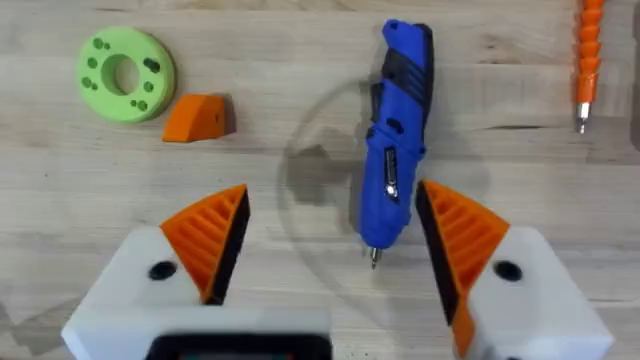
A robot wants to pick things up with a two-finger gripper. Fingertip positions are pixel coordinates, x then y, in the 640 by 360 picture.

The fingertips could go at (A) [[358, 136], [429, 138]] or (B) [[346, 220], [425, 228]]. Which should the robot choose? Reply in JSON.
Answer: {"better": "A", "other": "off_balance"}

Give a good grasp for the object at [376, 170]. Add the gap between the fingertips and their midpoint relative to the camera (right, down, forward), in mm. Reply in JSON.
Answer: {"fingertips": [[353, 136], [435, 141]], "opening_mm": 77, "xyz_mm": [66, -34, 345]}

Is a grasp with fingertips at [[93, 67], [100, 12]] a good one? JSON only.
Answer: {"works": false, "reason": "finger_hits_object"}

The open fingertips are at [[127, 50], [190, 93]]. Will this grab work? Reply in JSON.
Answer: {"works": false, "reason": "finger_hits_object"}

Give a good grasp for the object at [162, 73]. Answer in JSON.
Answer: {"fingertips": [[131, 74], [136, 19]]}

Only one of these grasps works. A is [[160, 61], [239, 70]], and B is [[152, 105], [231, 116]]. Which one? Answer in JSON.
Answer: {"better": "B", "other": "misses"}

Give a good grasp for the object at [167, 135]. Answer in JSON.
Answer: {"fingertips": [[160, 144], [226, 99]]}

